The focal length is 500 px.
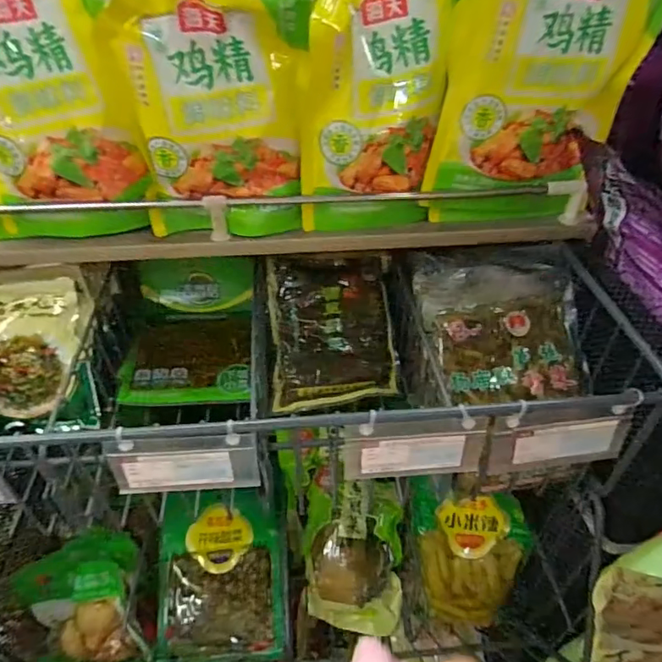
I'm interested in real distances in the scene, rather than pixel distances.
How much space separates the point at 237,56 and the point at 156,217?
162 millimetres

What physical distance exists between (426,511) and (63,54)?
0.59 meters

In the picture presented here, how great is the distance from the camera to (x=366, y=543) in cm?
67.3

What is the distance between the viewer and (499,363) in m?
0.45

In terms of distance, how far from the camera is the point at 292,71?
37.1cm

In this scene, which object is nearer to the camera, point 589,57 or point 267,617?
point 589,57

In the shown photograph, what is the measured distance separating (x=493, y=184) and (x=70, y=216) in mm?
382

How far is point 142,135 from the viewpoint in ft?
1.30

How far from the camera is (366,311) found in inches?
21.17

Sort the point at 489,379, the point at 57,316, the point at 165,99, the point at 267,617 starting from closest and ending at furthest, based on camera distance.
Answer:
1. the point at 165,99
2. the point at 489,379
3. the point at 57,316
4. the point at 267,617

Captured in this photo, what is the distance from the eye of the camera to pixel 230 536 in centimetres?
64.5

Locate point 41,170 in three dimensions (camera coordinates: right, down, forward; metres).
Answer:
(-0.232, -0.129, 0.405)

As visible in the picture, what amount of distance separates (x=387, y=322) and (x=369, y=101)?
22.8 centimetres

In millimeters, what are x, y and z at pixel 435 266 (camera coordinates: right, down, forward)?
(109, -68, 528)

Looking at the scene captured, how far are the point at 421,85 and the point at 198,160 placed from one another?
0.613 feet

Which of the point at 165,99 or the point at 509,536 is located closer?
the point at 165,99

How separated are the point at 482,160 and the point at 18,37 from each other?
14.47 inches

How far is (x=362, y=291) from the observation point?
0.55 meters

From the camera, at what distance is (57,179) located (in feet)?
1.35

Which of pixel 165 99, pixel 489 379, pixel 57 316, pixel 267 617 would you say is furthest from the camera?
pixel 267 617

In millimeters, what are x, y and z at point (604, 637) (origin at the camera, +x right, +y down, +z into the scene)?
(286, 321, 529)

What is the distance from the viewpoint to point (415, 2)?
14.73 inches

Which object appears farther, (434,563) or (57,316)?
(434,563)
